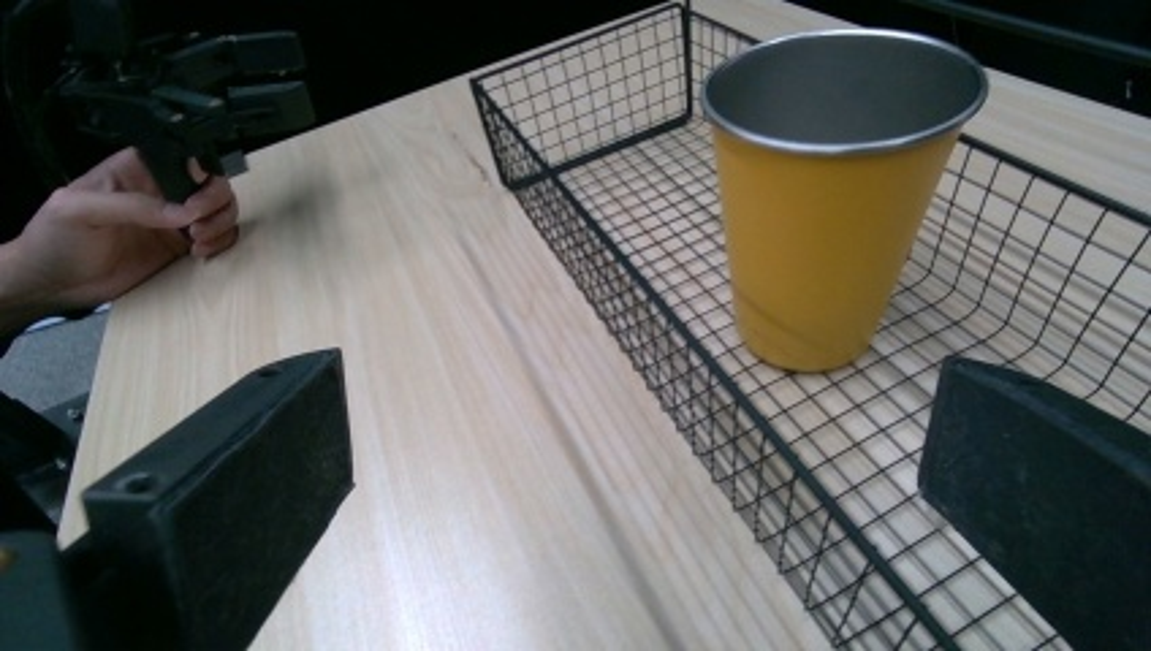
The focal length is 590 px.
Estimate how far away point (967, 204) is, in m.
0.31
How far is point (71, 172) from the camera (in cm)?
38.0
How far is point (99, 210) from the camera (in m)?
0.34
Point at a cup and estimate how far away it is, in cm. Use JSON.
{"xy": [832, 204], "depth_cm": 17.8}
